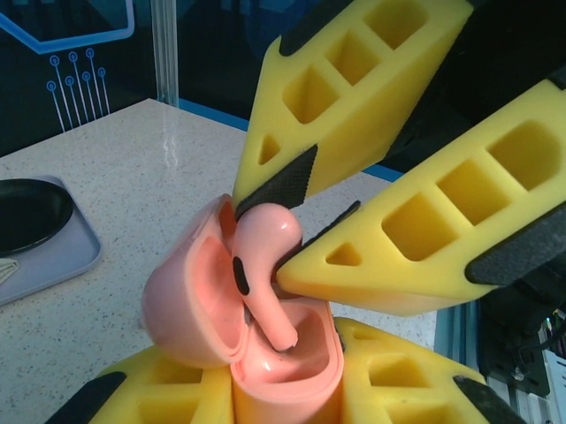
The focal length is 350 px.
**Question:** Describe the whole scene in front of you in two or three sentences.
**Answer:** Yellow fingers with black pads are holding a pink earbud at its open, matching case in the foreground. Behind them is a pale speckled counter, with a black round dish on a light greyish-purple tray at the left. Dark panels stand beyond the counter, one with a light blue circuit-like design.

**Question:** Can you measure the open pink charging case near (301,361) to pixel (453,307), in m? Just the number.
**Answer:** 0.468

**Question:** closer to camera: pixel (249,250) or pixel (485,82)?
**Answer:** pixel (249,250)

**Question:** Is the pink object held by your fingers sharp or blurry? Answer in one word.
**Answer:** Sharp

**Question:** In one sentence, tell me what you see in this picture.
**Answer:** Yellow gripper fingers hold a pink earbud over its open pink charging case, above a pale speckled countertop.

